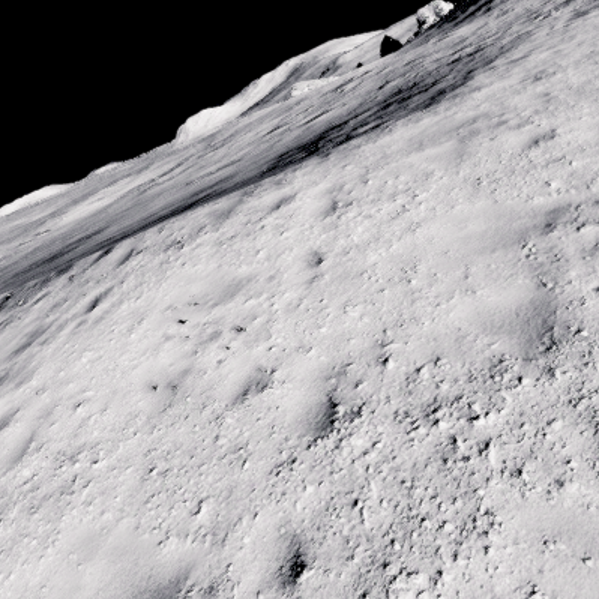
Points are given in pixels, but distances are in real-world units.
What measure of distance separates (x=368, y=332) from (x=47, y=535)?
13.5ft

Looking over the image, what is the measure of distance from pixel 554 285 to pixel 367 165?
4.65m

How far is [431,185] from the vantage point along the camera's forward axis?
25.5 ft

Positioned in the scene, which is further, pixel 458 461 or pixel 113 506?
pixel 113 506

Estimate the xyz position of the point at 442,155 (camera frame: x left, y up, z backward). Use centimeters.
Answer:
(-234, 246, -839)

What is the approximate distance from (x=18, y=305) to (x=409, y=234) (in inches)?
331

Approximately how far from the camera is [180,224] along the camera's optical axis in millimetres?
9429

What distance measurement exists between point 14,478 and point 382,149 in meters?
8.32

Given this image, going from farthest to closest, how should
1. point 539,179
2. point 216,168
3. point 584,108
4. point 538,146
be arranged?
point 216,168 → point 584,108 → point 538,146 → point 539,179

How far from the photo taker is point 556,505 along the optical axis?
12.1ft

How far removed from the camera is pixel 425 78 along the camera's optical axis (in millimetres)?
16621

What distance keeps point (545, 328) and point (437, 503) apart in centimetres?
203

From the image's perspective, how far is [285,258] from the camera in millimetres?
7455

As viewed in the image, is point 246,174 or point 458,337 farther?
point 246,174

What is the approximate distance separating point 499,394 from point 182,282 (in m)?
5.04

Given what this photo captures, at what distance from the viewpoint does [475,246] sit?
6209mm

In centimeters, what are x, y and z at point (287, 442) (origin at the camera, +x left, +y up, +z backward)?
(15, -138, -484)

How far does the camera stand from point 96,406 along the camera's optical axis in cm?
621

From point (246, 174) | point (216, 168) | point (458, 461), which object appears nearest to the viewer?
point (458, 461)

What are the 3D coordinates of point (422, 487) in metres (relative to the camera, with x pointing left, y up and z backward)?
(-0.93, -1.46, -4.08)

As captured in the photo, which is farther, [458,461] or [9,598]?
[9,598]

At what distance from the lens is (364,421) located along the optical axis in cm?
475

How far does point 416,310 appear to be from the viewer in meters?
5.69
